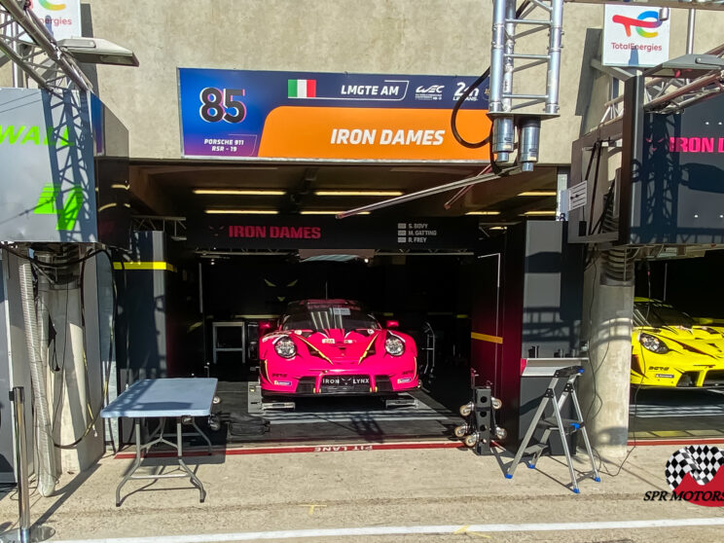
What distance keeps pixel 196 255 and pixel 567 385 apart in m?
6.10

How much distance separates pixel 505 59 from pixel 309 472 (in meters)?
3.54

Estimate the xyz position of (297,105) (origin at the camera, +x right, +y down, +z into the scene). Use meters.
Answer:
(-0.63, -1.59, 4.36)

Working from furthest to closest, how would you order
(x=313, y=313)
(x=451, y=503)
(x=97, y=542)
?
(x=313, y=313), (x=451, y=503), (x=97, y=542)

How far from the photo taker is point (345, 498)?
354cm

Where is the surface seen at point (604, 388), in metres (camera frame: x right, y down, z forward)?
(2.31, 1.13, 4.54)

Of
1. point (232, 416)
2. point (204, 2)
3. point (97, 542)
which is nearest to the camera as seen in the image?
point (97, 542)

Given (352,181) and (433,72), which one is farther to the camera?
(352,181)

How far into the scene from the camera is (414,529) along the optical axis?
3.12 m

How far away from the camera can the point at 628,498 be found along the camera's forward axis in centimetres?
371

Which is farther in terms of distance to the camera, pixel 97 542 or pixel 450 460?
pixel 450 460

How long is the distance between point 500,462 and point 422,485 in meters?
0.94

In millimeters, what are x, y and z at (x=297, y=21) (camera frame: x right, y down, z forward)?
(-629, -2380, 4333)

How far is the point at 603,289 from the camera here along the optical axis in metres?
4.56

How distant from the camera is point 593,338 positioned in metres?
4.61

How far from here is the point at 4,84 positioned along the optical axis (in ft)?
12.8

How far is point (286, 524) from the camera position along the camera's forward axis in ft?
10.3

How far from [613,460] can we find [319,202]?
524 centimetres

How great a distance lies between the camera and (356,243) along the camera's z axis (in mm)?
6030

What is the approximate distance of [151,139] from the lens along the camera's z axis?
422 cm

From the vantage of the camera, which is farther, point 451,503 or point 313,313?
point 313,313

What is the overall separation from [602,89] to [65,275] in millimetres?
5285

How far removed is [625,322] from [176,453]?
4517 mm
